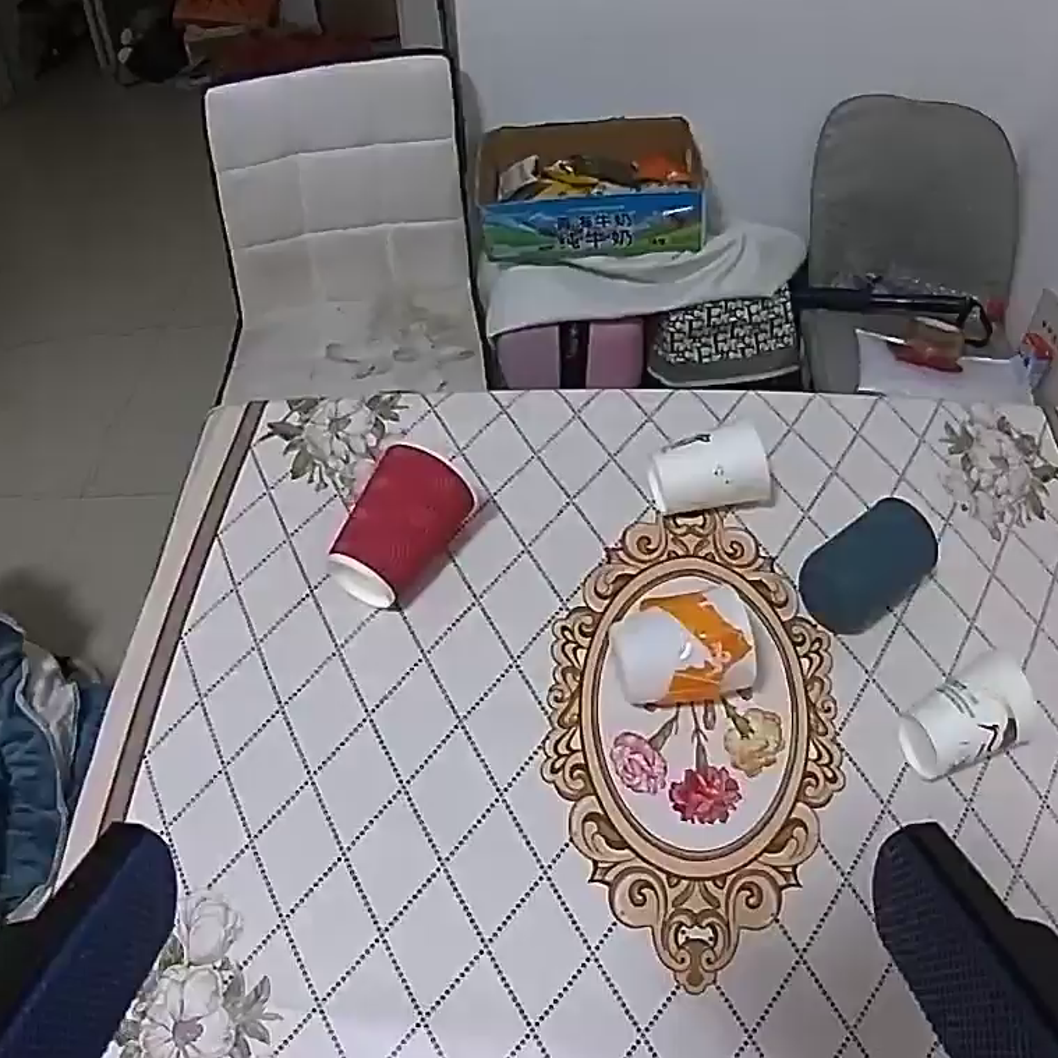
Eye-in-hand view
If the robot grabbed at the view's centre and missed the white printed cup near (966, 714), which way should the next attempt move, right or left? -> right
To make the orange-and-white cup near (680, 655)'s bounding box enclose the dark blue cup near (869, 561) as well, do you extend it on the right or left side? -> right
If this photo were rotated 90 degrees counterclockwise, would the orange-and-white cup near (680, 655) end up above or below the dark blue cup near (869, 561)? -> below
